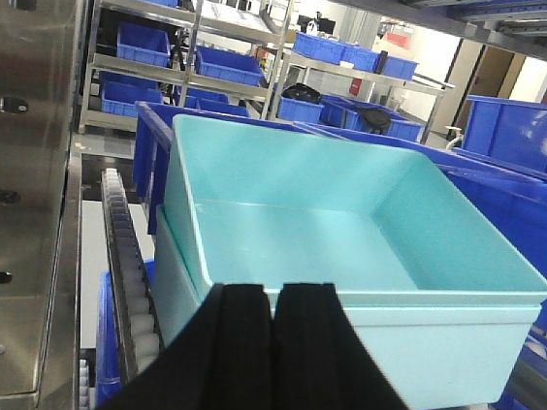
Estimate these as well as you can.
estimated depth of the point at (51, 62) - 22.3 centimetres.
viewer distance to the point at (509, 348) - 42.7 centimetres.
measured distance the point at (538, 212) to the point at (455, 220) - 22.2 centimetres.
